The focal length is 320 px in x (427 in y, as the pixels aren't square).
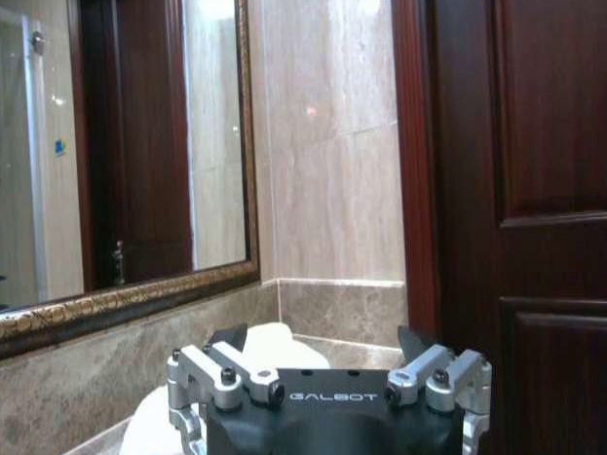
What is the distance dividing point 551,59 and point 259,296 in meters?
0.792

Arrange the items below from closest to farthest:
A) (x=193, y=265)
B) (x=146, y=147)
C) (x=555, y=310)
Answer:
(x=555, y=310) < (x=193, y=265) < (x=146, y=147)

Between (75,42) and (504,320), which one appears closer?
(504,320)

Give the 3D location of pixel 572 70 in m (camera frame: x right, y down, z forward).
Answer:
(0.567, -0.248, 0.658)

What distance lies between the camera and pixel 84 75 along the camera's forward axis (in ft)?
4.757

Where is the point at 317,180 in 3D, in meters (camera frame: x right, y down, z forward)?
(0.037, -0.097, 0.868)

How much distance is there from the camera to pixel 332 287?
0.834m

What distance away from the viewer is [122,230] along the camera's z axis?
4.836 ft

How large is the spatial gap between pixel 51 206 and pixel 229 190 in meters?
1.212

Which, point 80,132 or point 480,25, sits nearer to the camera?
point 480,25

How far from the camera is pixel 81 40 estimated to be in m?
1.459

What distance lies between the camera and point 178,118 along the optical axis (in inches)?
44.35

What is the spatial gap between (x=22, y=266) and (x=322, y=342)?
191.5 cm

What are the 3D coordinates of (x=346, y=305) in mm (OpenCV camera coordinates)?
(110, 150, 812)

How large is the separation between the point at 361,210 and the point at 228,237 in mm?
464

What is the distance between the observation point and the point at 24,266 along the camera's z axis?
5.881 ft

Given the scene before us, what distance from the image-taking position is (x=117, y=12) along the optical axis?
57.69 inches

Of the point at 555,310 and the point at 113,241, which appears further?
the point at 113,241

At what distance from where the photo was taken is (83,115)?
1.425m

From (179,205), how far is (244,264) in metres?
0.462

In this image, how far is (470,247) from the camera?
0.764 metres

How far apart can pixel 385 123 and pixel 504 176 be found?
0.947 ft

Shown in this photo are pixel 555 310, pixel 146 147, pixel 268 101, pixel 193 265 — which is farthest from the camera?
pixel 146 147
